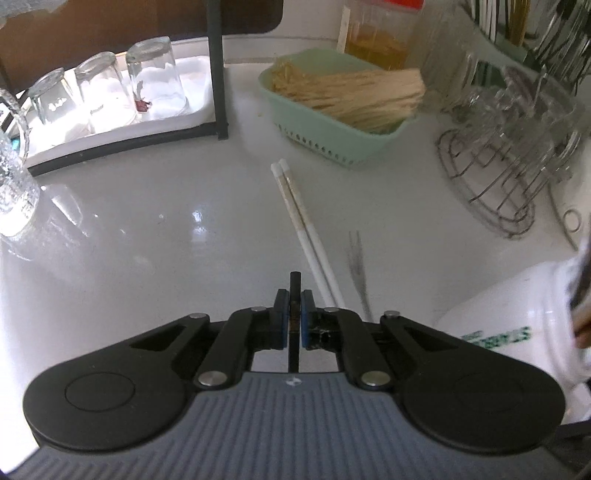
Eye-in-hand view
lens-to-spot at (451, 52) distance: 25.7 centimeters
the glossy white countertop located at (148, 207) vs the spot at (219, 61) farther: the glossy white countertop located at (148, 207)
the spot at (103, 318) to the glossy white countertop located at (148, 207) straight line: 10.4 centimeters
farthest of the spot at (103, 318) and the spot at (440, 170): the spot at (440, 170)
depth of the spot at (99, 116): 24.5 centimeters
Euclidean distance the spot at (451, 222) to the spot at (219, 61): 26.3 centimeters
